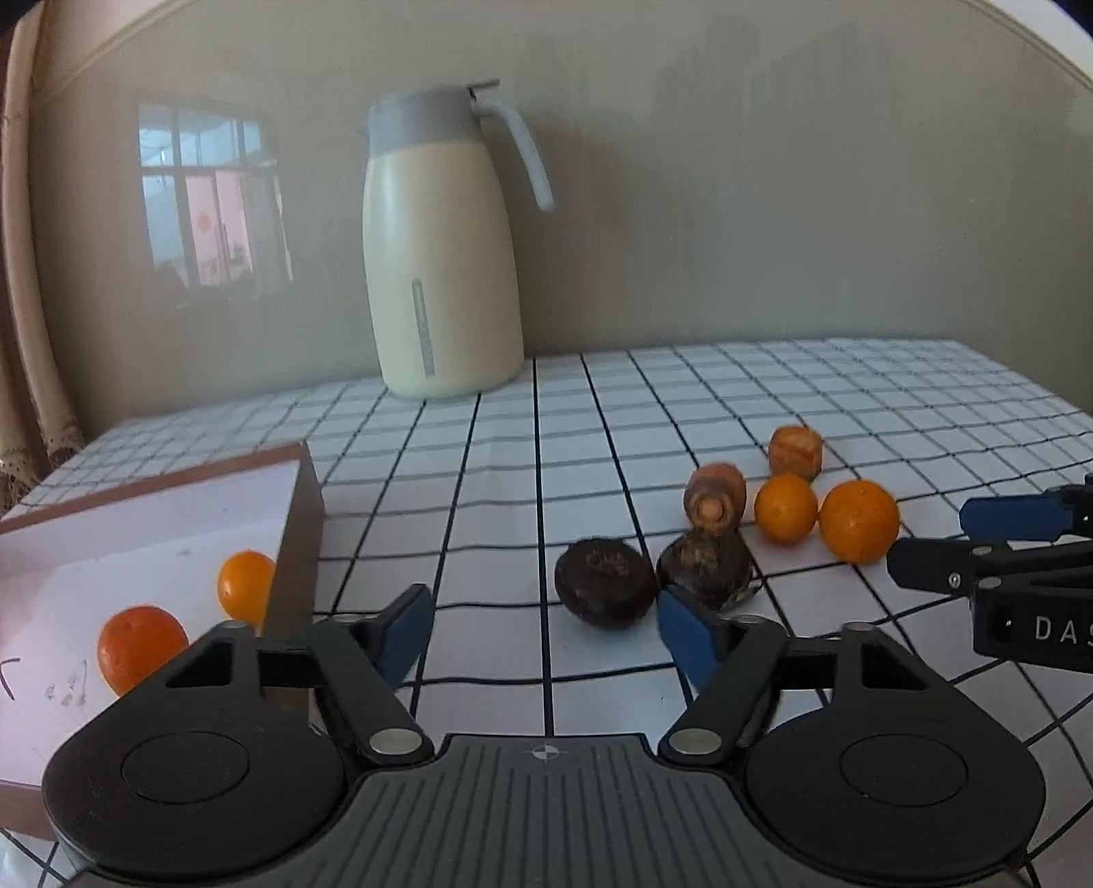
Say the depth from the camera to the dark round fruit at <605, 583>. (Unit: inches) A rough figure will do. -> 7 inches
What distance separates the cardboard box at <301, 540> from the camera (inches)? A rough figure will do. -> 8 inches
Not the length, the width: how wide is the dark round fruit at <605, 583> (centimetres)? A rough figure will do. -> 4 centimetres
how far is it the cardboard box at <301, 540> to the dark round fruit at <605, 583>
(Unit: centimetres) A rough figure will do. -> 14 centimetres
